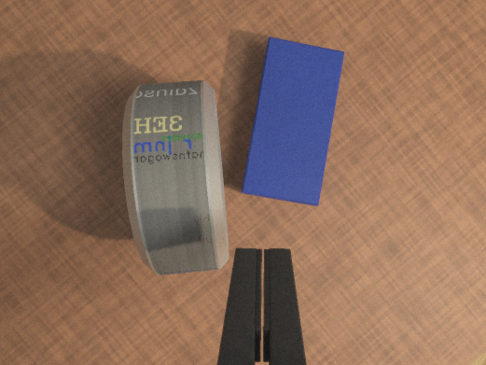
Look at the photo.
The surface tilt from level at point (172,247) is 42°.
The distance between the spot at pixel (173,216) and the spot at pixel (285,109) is 93 mm.
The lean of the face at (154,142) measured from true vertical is 72°.
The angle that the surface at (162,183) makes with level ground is 3°.
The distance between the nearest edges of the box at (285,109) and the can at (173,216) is 9 mm.
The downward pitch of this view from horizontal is 87°.
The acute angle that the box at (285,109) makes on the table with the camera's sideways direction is 80°.
